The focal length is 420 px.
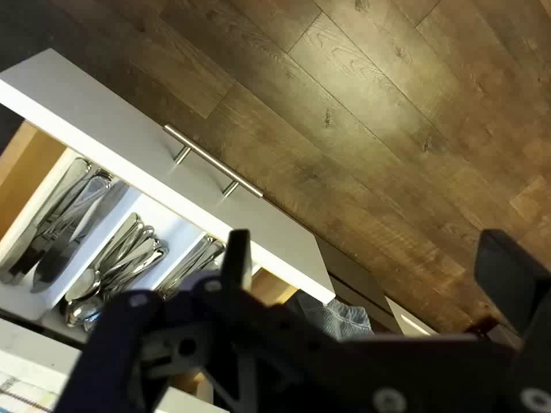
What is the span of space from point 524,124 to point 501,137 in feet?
0.27

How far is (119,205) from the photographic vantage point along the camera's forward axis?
561 mm

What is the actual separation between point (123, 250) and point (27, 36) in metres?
0.84

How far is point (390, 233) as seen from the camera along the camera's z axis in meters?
1.57

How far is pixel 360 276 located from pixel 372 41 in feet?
2.63

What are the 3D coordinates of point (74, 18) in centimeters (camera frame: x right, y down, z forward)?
(-51.5, -48.3, 109.8)

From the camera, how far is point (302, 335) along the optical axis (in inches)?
3.46

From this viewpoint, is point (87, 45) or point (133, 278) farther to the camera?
point (87, 45)

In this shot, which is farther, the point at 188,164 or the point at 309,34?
the point at 309,34

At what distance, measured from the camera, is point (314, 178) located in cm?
141.1

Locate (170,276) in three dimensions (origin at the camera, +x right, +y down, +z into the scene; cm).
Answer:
(-15.4, 10.4, 62.6)

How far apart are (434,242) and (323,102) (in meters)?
0.74

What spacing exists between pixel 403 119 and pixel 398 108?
0.138 feet

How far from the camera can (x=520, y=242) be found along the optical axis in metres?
1.67

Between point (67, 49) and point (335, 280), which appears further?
point (335, 280)

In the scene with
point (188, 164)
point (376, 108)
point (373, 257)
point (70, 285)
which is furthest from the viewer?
point (373, 257)

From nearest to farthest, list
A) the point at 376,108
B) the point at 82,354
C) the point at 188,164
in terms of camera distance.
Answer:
the point at 82,354 → the point at 188,164 → the point at 376,108

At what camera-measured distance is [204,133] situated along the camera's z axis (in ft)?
4.22

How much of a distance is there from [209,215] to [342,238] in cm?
112.3

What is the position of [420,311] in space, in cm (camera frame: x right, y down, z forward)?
(62.7, 45.1, 179.4)

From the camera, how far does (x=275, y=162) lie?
1.36 meters

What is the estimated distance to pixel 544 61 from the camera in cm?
129.7

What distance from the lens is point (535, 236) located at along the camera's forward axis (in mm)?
1669
